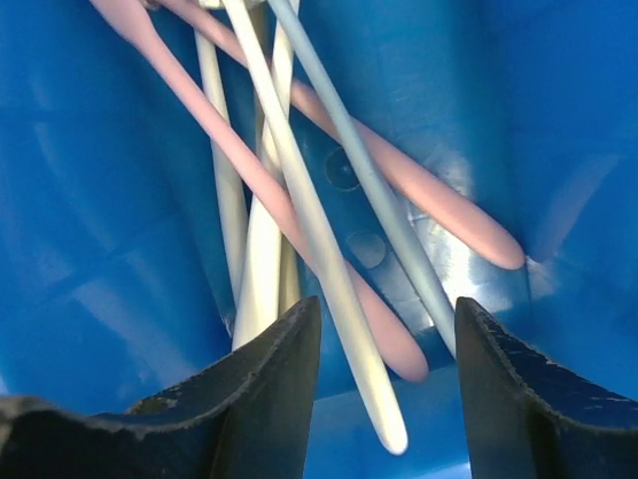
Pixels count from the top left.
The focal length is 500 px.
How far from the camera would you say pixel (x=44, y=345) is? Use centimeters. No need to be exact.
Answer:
11
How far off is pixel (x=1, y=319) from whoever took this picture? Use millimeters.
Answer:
100
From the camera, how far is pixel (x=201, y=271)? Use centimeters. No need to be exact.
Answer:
19
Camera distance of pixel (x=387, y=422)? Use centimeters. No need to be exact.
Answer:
16
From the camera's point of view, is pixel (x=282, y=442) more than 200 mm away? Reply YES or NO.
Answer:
NO
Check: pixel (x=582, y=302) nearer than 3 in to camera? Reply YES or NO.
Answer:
NO
